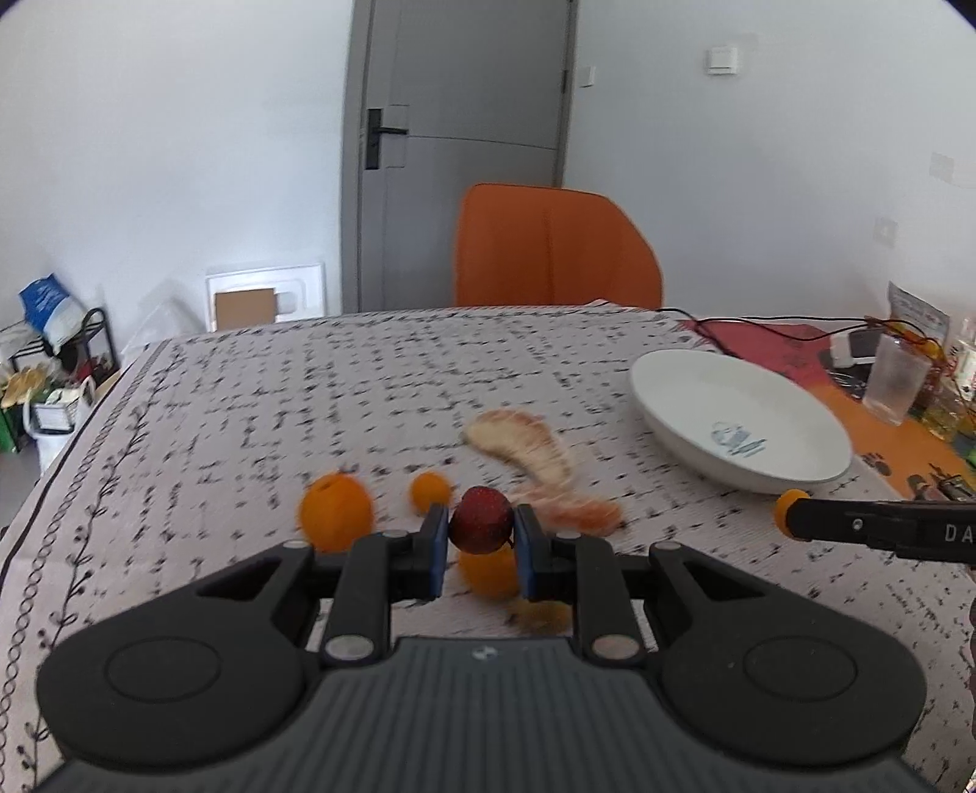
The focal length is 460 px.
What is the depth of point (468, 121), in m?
1.479
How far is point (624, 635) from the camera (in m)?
0.063
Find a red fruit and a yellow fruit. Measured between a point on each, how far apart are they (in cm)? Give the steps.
Red fruit: at (479, 527), depth ≈ 13.3 cm
Yellow fruit: at (428, 488), depth ≈ 25.0 cm
Difference in the image plane ≈ 3.1 cm
Depth difference = 25.0 − 13.3 = 11.7 cm
Straight-line distance = √(difference in the image plane² + depth difference²) = √(3.1² + 11.7²) = 12.1 cm
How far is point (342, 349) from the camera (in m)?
0.440
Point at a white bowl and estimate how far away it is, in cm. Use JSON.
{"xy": [733, 419], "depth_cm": 36.4}
